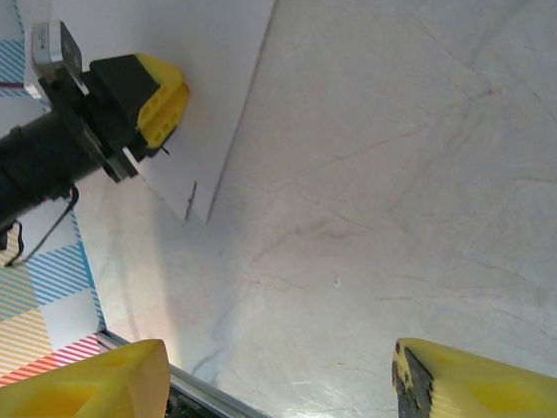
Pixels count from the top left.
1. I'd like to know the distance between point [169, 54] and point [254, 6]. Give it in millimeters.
approx. 115 millimetres
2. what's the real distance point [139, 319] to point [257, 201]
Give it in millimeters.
approx. 342 millimetres
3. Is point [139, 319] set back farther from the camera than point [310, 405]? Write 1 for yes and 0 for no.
1
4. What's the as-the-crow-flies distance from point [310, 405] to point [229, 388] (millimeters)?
approx. 127 millimetres
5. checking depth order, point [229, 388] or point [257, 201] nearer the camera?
point [257, 201]
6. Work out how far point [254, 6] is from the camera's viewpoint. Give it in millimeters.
approx. 277 millimetres
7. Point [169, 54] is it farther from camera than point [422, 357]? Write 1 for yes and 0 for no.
1
